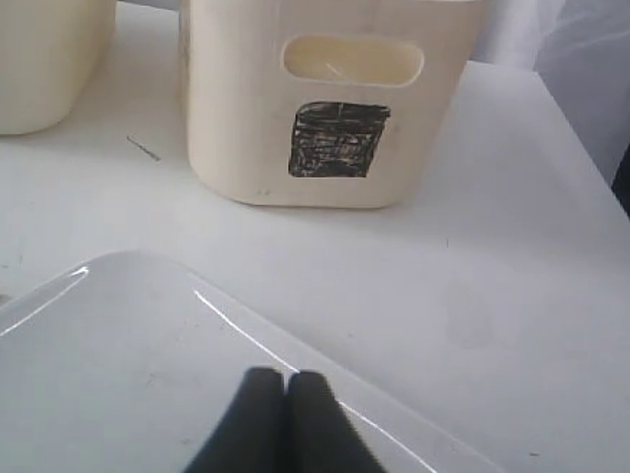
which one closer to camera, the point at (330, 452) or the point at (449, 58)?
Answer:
point at (330, 452)
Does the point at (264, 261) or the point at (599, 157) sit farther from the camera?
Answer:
point at (599, 157)
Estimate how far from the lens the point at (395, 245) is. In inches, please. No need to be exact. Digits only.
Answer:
17
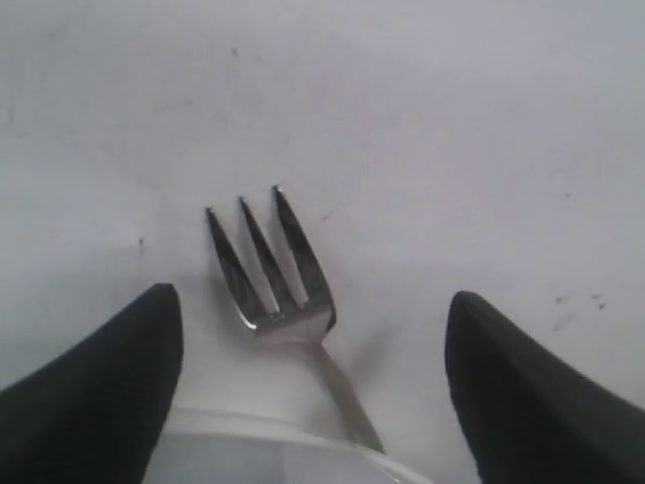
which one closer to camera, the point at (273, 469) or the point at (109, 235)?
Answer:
point at (109, 235)
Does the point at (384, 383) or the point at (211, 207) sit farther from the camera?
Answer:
point at (384, 383)
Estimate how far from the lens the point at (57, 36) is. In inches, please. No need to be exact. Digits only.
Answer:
4
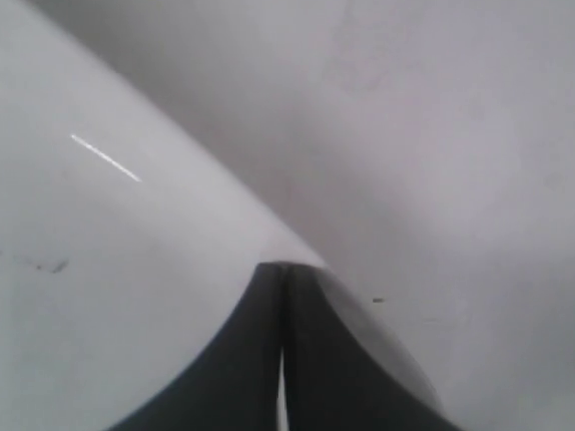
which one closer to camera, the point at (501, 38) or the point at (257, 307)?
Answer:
point at (257, 307)
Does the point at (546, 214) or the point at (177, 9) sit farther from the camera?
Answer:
point at (546, 214)
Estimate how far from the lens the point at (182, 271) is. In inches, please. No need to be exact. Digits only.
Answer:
5
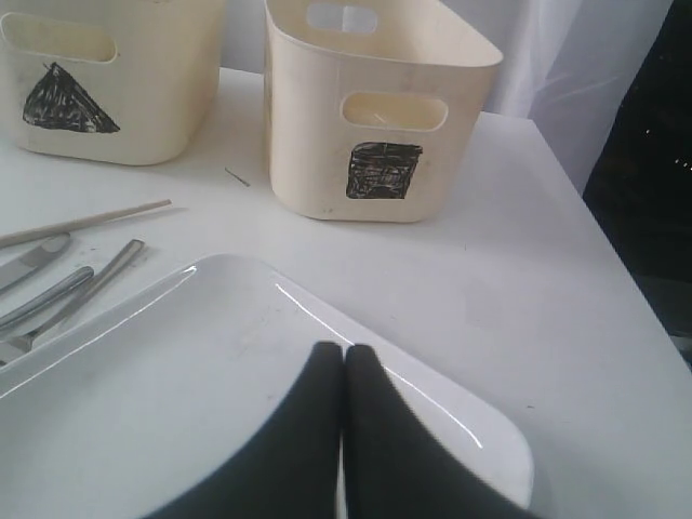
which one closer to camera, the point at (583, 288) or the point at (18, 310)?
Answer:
point at (18, 310)
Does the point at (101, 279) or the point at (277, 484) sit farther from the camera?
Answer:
point at (101, 279)
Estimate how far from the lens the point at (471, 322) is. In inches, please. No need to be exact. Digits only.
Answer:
14
